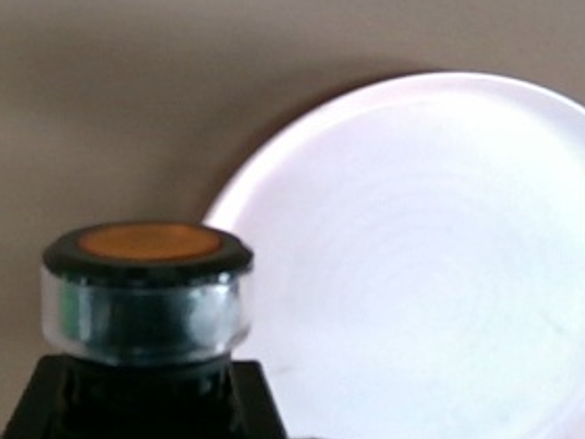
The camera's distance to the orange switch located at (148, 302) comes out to 5 inches.
